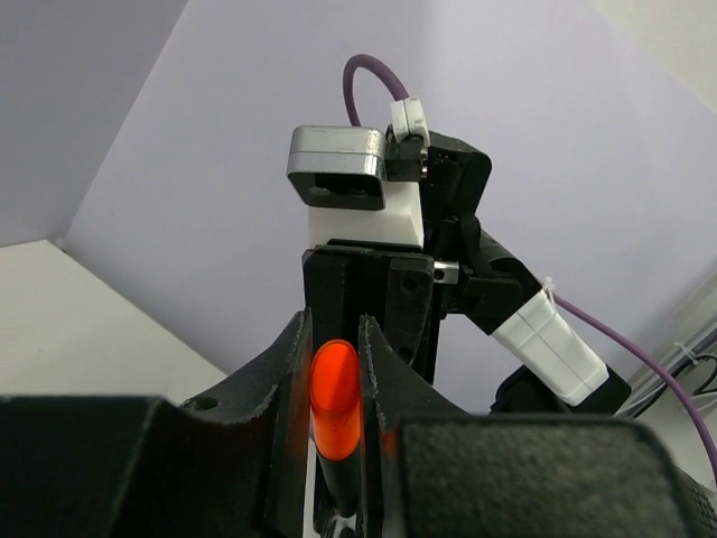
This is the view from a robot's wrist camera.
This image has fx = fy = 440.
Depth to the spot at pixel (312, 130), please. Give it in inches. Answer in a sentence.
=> It's 7.5 in away.
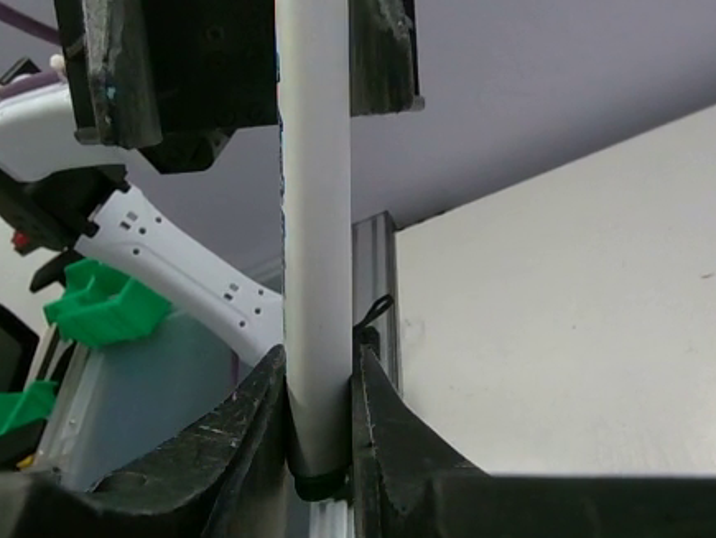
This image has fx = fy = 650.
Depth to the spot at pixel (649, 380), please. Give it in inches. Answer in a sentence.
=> It's 21.9 in away.
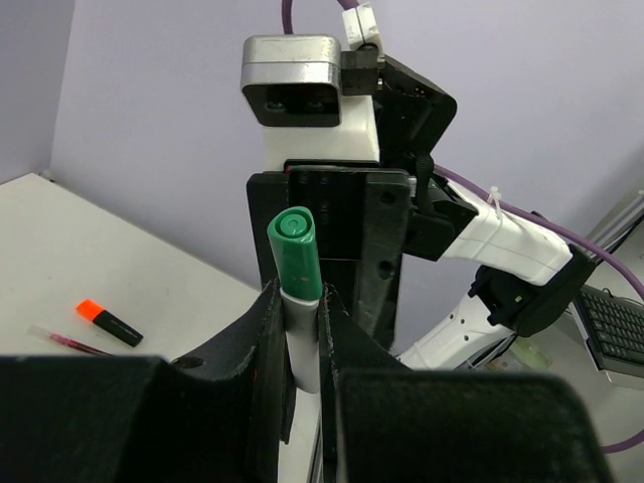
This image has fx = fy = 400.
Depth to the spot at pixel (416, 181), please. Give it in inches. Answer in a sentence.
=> It's 10.5 in away.
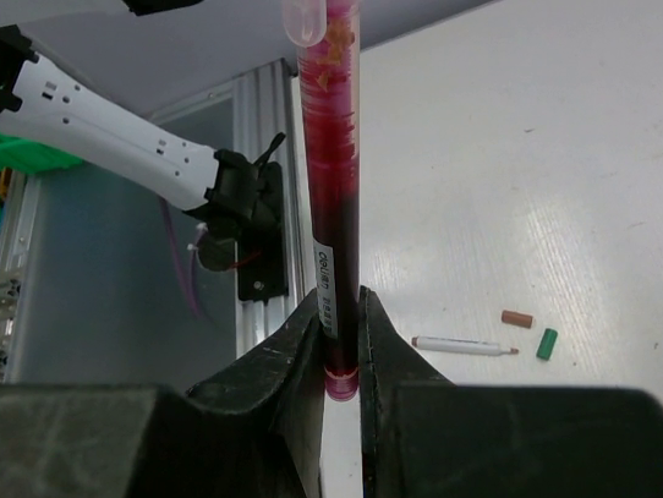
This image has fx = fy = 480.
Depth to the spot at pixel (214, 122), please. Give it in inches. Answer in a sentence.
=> It's 31.1 in away.
